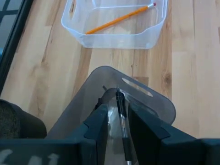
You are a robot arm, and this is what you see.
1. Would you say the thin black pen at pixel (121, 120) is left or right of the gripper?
To center on the thin black pen at pixel (121, 120), the arm must translate right.
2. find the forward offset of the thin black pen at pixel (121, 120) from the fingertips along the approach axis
The forward distance from the fingertips along the gripper's axis to the thin black pen at pixel (121, 120) is 14.7 cm.
